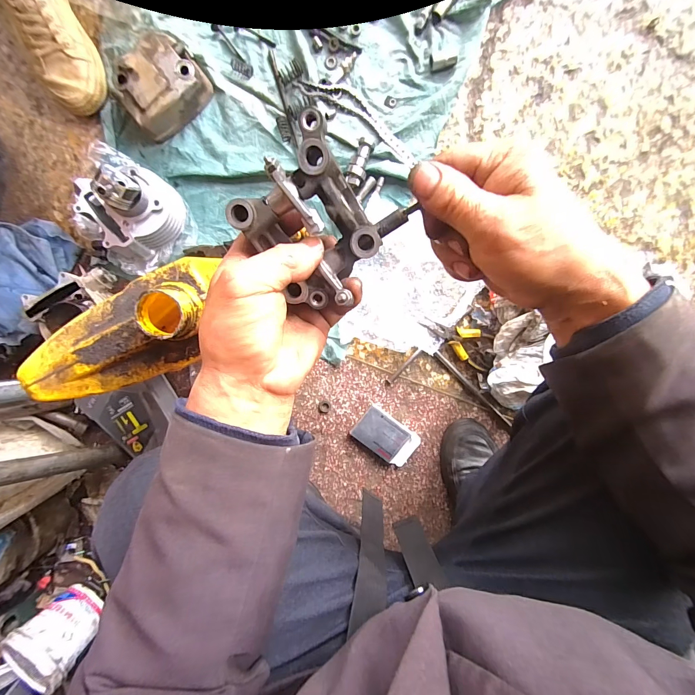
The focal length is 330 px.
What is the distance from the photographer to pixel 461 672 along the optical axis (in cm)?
16.6

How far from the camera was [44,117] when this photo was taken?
0.569 m

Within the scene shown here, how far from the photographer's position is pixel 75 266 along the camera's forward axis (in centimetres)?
59.0

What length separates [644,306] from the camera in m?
0.173

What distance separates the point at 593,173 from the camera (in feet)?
1.757

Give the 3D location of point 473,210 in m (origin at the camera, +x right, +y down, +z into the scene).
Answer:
(0.065, -0.070, 0.172)

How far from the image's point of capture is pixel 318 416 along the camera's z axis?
0.604 metres

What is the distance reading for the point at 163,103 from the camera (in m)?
0.508

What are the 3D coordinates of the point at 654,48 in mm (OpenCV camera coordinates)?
(468, -456, 509)

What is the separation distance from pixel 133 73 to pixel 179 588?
66.8 cm

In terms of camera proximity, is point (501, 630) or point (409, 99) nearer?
point (501, 630)

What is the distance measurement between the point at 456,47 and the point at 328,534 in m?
0.704

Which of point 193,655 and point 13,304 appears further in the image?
point 13,304

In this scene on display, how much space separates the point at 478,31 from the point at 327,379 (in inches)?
23.26

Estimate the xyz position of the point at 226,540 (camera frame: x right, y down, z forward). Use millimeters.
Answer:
(-69, 110, 191)

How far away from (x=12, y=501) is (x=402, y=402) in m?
0.618

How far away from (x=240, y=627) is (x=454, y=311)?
49.3cm

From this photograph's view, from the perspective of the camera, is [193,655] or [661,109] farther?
[661,109]

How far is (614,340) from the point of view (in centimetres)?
18.2

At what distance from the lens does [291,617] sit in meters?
0.292

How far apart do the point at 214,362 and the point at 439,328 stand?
43.7cm
